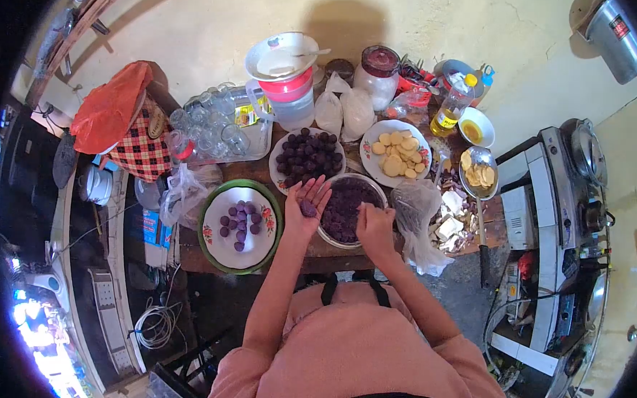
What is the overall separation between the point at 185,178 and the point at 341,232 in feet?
1.412

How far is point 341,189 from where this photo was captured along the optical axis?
568mm

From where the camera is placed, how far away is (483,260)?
1.237 m

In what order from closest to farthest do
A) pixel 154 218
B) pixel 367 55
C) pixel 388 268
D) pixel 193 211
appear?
pixel 388 268 < pixel 367 55 < pixel 193 211 < pixel 154 218

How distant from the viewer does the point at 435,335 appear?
31.3 centimetres

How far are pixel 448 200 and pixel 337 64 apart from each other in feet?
1.707

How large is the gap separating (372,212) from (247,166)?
0.415 meters

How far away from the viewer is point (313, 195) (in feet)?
1.525

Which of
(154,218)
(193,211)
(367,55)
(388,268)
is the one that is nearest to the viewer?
(388,268)

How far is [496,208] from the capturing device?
57.7 centimetres

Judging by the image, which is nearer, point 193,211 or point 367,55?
point 367,55

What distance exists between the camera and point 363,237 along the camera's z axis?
398 millimetres

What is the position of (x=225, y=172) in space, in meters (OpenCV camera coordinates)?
(-0.294, -0.082, 0.655)

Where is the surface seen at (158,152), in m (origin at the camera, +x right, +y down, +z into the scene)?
(-0.579, -0.160, 0.636)

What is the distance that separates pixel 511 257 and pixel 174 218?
2056mm

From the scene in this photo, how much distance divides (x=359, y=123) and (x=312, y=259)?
394 millimetres

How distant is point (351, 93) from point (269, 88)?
208 millimetres

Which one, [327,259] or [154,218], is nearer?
[327,259]

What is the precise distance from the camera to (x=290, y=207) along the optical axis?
42.7 cm

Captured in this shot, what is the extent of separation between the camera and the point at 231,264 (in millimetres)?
523

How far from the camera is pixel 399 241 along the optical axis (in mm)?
564

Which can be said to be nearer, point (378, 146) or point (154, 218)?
point (378, 146)

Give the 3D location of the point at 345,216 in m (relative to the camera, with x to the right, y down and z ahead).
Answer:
(0.068, 0.043, 0.550)
